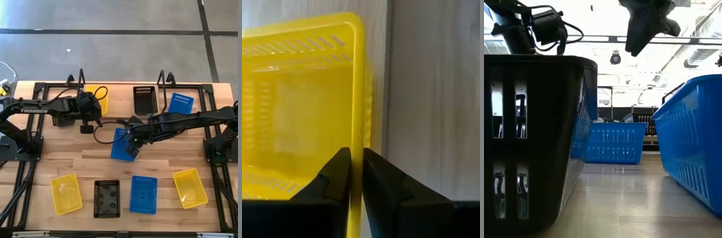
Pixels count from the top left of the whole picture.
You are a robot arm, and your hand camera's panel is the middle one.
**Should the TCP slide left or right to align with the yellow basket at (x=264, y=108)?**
left

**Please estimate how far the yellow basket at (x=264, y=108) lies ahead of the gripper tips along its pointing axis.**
96 mm

